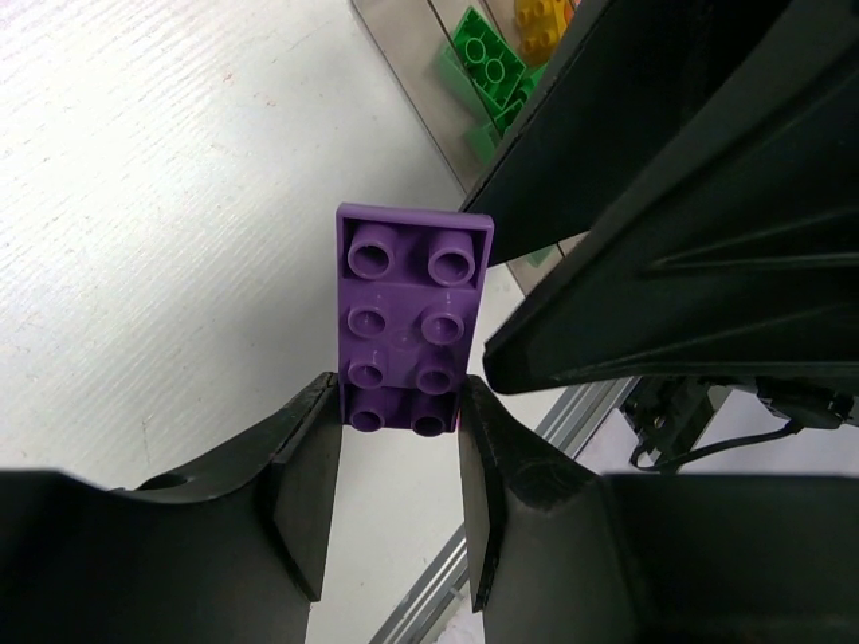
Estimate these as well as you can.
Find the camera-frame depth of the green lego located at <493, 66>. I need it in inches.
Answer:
11.7
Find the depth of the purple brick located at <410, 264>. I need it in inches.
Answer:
4.5
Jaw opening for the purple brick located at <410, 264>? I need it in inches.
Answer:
1.2
